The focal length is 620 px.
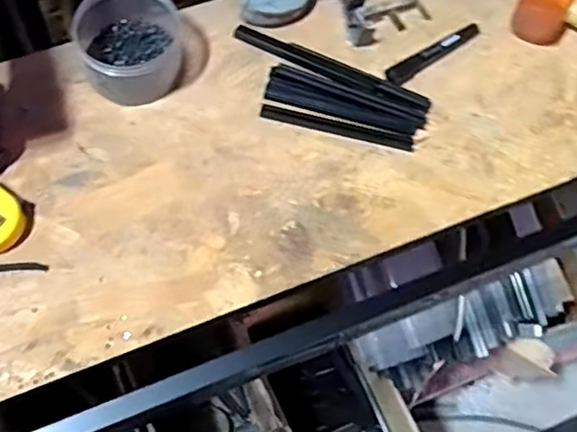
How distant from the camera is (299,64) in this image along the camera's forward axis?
74.5 cm

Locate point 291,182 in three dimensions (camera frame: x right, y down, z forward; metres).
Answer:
(0.002, -0.038, 0.690)

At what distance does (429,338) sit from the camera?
1079 millimetres

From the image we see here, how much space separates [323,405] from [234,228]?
2.448ft

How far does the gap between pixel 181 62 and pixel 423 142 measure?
0.967 ft

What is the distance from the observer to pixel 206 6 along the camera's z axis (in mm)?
771

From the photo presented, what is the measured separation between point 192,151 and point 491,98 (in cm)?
36.1

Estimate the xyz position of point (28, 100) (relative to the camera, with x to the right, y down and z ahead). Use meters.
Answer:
(-0.300, -0.133, 0.689)

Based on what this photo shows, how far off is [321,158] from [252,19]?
0.196m

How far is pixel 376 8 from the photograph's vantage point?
30.20 inches

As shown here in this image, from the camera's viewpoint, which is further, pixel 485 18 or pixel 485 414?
pixel 485 414

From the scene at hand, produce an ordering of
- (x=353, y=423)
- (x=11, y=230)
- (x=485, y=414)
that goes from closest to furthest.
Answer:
(x=11, y=230)
(x=353, y=423)
(x=485, y=414)

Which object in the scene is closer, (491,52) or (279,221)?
(279,221)

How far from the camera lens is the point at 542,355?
4.008 feet

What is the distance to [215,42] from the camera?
2.418 ft

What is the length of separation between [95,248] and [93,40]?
10.07 inches

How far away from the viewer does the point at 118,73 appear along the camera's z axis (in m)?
0.669

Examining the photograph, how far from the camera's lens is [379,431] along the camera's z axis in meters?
1.270

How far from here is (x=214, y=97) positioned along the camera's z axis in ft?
2.342

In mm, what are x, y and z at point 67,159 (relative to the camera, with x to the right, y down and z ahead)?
(-248, -63, 676)

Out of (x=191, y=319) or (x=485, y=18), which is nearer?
(x=191, y=319)

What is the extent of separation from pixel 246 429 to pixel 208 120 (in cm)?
80.1

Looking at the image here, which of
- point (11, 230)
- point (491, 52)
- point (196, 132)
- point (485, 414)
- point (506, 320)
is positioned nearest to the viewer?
point (11, 230)
